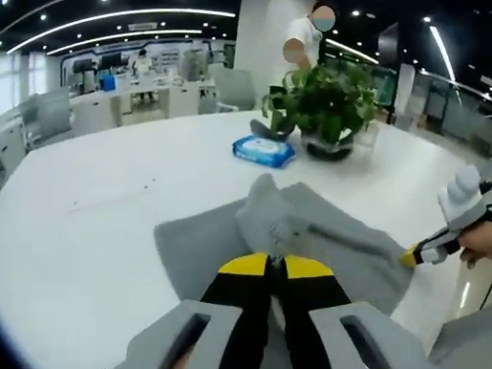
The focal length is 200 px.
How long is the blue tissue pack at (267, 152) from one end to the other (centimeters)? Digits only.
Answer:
18.5
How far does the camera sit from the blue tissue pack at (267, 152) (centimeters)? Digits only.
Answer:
56.6
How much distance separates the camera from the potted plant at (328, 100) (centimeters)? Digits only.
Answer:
54.4
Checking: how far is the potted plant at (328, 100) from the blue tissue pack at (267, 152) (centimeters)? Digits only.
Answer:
23.0
